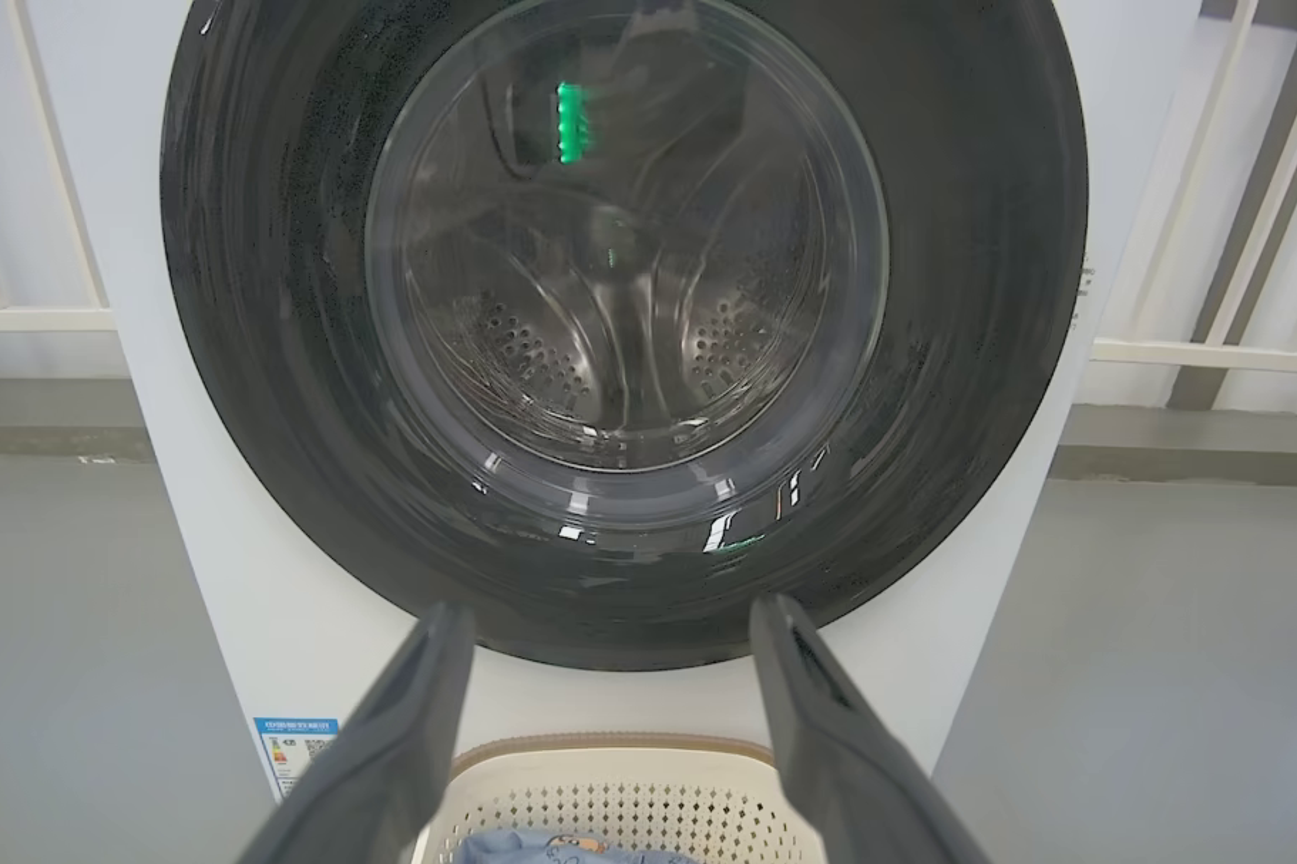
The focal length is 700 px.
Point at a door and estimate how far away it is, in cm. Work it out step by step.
Location: (975, 357)
Edge pixels: (187, 335), (1065, 335)
Apparent span = 1065 - 187 = 878 px
Real span ~ 47.1 cm
Distance from the camera = focal length * real span / apparent span = 700 * 47.1 / 878 = 37.6 cm
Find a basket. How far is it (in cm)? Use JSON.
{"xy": [605, 797], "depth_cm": 56.2}
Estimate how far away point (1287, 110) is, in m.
1.090
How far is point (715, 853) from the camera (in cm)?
57.3
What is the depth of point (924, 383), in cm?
39.7
